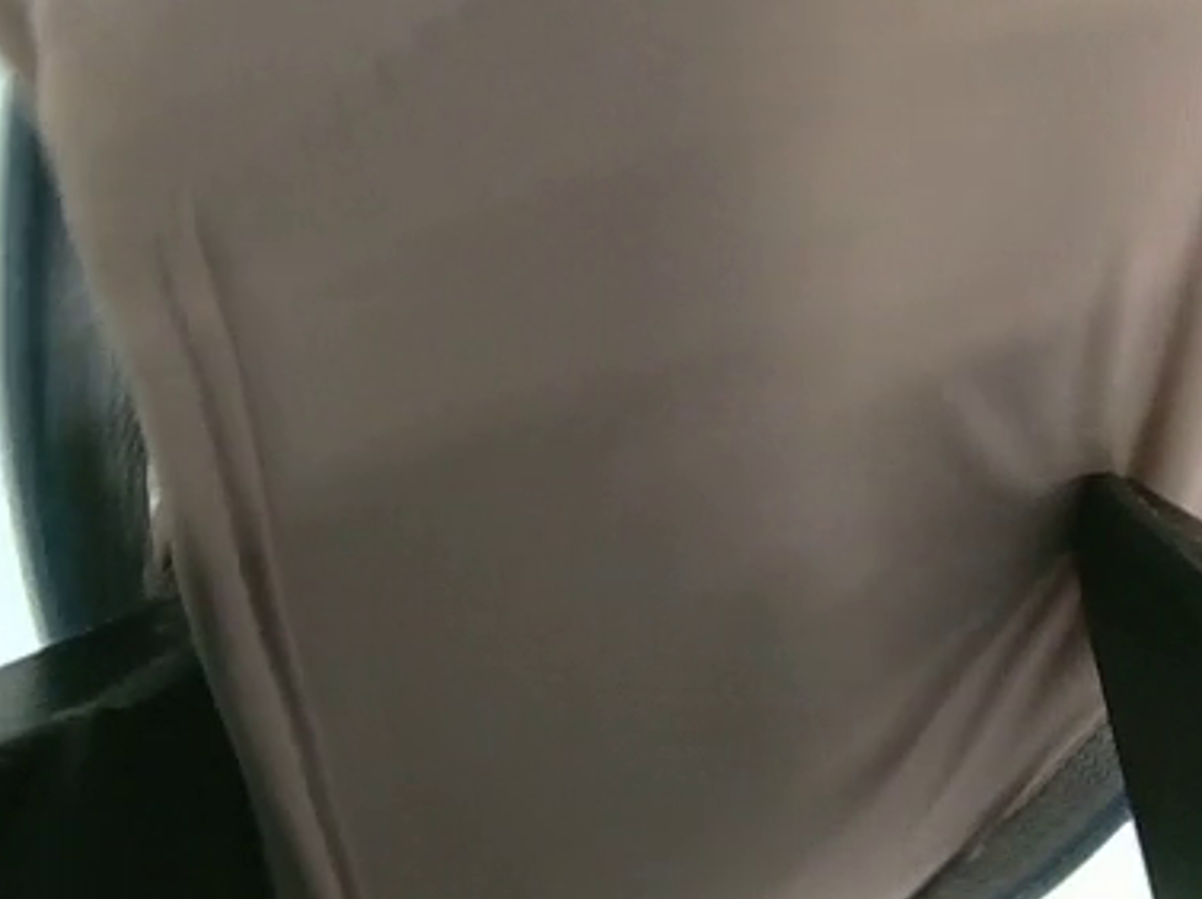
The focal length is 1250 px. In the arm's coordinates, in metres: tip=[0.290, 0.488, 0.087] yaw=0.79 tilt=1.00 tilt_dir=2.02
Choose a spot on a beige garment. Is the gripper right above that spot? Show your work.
Beige garment: pixel (808, 81)
Where the gripper would land: (733, 483)
Offset right in the picture ≈ -0.003 m
Offset up in the picture ≈ 0.044 m
Picture right, in the arm's axes = (cos(yaw), sin(yaw)) = (cos(0.79), sin(0.79)) = (0.704, 0.710)
Picture up, in the arm's axes = (-sin(yaw), cos(yaw)) = (-0.710, 0.704)
Move = offset right × picture right + offset up × picture up = -0.003 × (0.704, 0.710) + 0.044 × (-0.710, 0.704) = (-0.033, 0.029) m
Target = tip + move = (0.290, 0.488) + (-0.033, 0.029) = (0.257, 0.517) m
Length of the move = √((-0.033)² + 0.029²) = 0.044 m
Lined up (within 0.02 m)? 0.044 ≥ 0.02, so no
